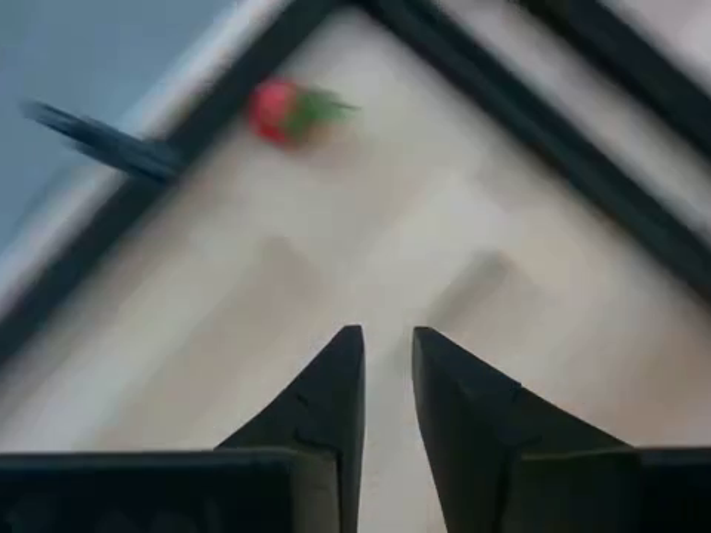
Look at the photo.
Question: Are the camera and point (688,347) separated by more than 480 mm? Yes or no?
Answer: no

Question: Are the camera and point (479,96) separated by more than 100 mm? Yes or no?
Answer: yes

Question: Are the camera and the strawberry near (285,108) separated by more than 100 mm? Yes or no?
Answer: yes

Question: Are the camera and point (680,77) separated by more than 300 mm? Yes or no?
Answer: no

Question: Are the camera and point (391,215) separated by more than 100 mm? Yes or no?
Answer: yes

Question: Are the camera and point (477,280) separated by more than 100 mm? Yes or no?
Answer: yes

